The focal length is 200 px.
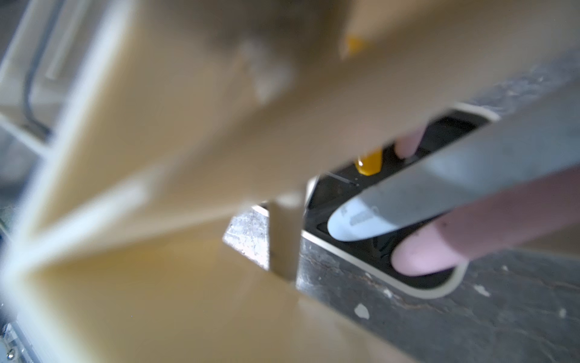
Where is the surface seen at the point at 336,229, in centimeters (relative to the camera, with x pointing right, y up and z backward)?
(3.2, -2.5, -11.3)

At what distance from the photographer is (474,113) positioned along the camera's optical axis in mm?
102

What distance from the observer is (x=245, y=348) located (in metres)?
0.062

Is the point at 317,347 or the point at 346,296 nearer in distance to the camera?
the point at 317,347

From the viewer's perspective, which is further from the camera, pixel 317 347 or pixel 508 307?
pixel 508 307

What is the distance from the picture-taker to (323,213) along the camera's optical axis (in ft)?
0.401

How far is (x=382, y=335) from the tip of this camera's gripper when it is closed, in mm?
60

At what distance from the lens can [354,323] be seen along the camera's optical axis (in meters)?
0.112

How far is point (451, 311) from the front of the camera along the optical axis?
0.322ft

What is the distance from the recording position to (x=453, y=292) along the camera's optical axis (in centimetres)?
9.9

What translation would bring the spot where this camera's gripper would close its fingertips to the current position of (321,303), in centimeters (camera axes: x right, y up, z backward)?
(2.4, -1.5, -2.3)

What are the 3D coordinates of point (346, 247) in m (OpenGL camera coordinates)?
(0.039, -0.035, -0.116)

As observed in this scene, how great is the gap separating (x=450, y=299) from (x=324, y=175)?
3.29 inches

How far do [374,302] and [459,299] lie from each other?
38 millimetres

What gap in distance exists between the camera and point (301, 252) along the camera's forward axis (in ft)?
0.411

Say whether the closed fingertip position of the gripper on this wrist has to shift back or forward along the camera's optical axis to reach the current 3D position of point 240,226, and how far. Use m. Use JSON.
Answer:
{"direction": "forward", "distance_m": 0.046}

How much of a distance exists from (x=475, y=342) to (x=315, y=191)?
99mm

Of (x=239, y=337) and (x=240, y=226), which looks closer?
(x=239, y=337)

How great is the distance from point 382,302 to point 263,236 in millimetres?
76

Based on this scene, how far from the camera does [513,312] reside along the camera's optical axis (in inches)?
3.58

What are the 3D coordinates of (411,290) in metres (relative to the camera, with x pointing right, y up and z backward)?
(0.068, -0.052, -0.104)

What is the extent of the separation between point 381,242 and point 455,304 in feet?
0.131

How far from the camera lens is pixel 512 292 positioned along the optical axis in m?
0.091

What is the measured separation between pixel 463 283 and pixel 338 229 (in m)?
0.062
